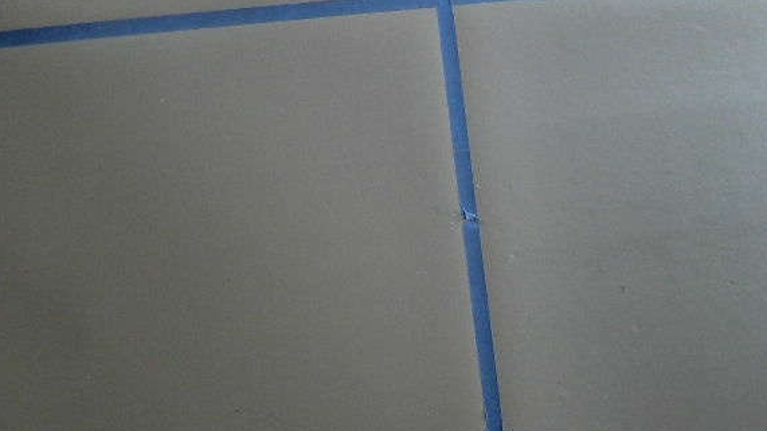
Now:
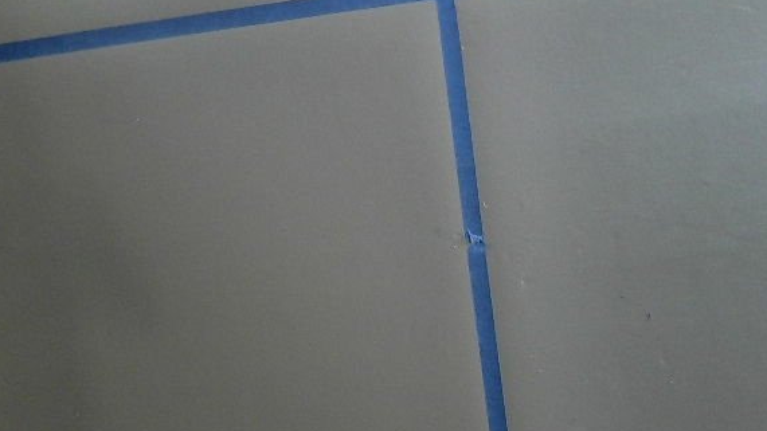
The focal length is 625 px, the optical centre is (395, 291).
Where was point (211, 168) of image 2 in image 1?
[229, 146]
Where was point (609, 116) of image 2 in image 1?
[585, 112]
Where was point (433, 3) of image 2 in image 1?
[433, 10]
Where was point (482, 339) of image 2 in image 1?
[476, 307]
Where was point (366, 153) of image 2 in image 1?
[372, 138]
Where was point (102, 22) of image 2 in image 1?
[133, 12]
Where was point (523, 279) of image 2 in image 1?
[512, 254]
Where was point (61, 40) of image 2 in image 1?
[93, 27]
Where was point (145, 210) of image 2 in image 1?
[165, 183]
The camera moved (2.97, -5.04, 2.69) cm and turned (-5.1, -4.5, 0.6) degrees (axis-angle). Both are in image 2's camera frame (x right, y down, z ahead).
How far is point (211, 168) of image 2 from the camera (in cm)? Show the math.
Match in image 1: (229, 146)
Lens distortion: small
With the camera's turn undone = (229, 146) rotated by (5.1, 4.5, -0.6) degrees = (275, 91)
Parallax in y = 91 - 168 = -77 px
Pixels from centre = 91 - 291 = -200 px
Depth = (focal length * move down - pixels from centre * move ahead) / parallax = (625 * (-5.04) - (-200) * 2.69) / (-77) = (-3150 - (-538)) / (-77) = -2612 / (-77) = 33.9 cm
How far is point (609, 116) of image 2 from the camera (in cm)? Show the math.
Match in image 1: (585, 112)
Lens distortion: small
With the camera's turn undone = (585, 112) rotated by (5.1, 4.5, -0.6) degrees = (645, 42)
Parallax in y = 42 - 116 = -74 px
Pixels from centre = 42 - 291 = -249 px
Depth = (focal length * move down - pixels from centre * move ahead) / parallax = (625 * (-5.04) - (-249) * 2.69) / (-74) = (-3150 - (-669.81)) / (-74) = -2480.19 / (-74) = 33.5 cm
